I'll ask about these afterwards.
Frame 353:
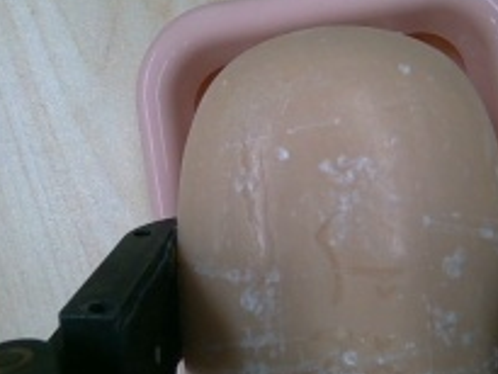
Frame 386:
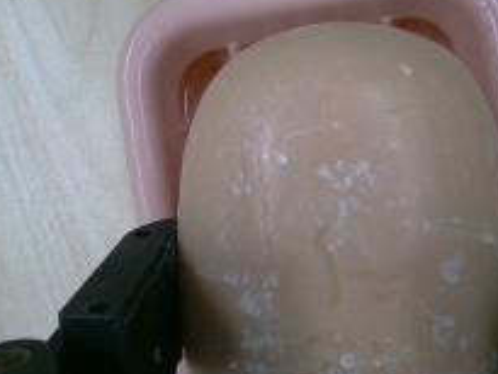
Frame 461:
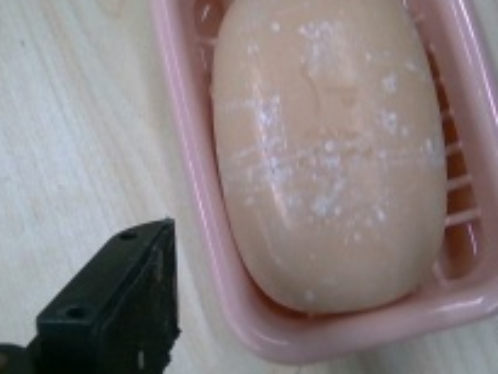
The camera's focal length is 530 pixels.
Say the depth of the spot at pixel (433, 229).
Approximately 0.128 m
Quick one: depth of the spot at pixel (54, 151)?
Approximately 0.181 m
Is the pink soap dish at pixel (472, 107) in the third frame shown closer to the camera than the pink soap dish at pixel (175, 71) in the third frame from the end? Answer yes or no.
No
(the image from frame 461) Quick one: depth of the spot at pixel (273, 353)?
Approximately 0.132 m
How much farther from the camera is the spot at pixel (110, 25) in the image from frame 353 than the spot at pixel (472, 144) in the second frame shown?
0.076 m
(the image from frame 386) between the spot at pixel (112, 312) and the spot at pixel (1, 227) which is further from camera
The spot at pixel (1, 227)
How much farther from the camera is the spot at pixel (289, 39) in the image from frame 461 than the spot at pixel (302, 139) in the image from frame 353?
0.059 m
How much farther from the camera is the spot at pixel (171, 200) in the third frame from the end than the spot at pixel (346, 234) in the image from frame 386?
0.046 m
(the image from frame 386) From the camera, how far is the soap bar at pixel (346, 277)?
Approximately 0.069 m
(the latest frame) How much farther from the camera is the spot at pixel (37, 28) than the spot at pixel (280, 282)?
Approximately 0.057 m
